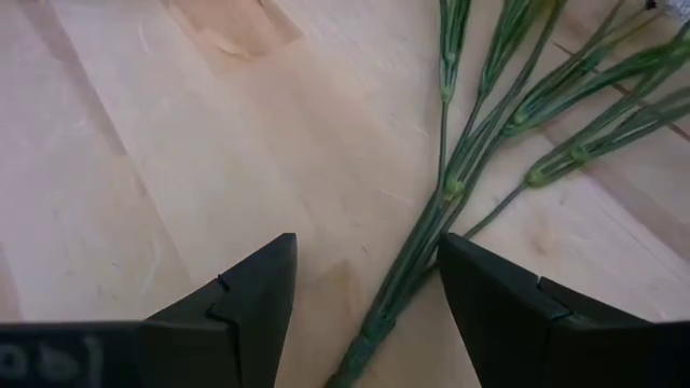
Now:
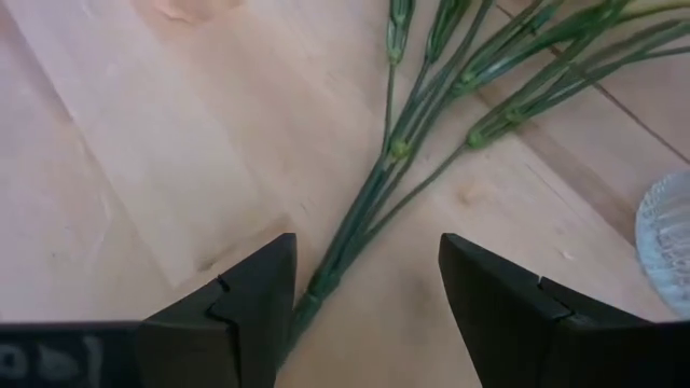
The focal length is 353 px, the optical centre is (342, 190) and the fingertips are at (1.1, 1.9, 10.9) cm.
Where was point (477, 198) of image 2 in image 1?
[554, 247]
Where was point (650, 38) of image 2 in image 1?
out of view
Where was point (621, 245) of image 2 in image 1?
out of view
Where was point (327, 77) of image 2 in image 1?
[387, 115]
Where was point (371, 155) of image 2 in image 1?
[427, 194]
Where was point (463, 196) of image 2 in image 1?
[538, 244]
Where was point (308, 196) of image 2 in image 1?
[370, 240]
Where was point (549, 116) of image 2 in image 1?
[624, 159]
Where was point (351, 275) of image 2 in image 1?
[410, 318]
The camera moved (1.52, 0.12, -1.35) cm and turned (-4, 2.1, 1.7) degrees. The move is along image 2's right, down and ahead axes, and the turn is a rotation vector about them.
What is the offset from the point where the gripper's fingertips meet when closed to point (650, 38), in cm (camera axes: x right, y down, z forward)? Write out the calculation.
Match in image 1: out of view, so can't triangulate
Estimated depth ≈ 15.2 cm
Right of the camera = (x - centre x) × depth / focal length = (650 - 342) × 15.2 / 353 = 13.3 cm
Down from the camera = (y - centre y) × depth / focal length = (38 - 190) × 15.2 / 353 = -6.5 cm
Offset = (right, down, depth) - fingertips = (13.3, -6.5, 15.2) - (1.1, 1.9, 10.9) = (12.2, -8.4, 4.3) cm
Would the fingertips close on that exact spot? no
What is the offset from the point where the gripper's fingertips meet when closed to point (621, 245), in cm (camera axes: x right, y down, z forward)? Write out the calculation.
Match in image 1: out of view, so can't triangulate
Estimated depth ≈ 11.9 cm
Right of the camera = (x - centre x) × depth / focal length = (621 - 342) × 11.9 / 353 = 9.4 cm
Down from the camera = (y - centre y) × depth / focal length = (245 - 190) × 11.9 / 353 = 1.9 cm
Offset = (right, down, depth) - fingertips = (9.4, 1.9, 11.9) - (1.1, 1.9, 10.9) = (8.3, 0.0, 1.0) cm
Would the fingertips close on that exact spot? no
